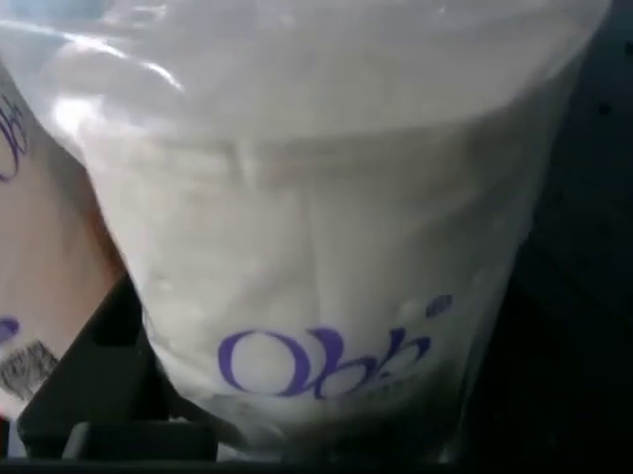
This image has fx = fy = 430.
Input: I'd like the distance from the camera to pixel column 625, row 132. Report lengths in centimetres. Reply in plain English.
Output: It's 20 cm away.
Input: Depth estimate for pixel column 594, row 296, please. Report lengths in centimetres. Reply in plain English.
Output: Estimated at 23 cm.
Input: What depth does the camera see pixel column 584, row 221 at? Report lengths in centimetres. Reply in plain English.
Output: That's 22 cm.
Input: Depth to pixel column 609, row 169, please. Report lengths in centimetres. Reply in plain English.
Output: It's roughly 21 cm from the lens.
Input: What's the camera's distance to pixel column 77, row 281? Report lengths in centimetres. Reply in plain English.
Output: Depth: 17 cm.
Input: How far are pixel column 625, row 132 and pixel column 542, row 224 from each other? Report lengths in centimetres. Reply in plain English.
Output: My estimate is 6 cm.
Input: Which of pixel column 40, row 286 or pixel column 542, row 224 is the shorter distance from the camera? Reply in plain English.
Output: Pixel column 40, row 286 is closer to the camera.
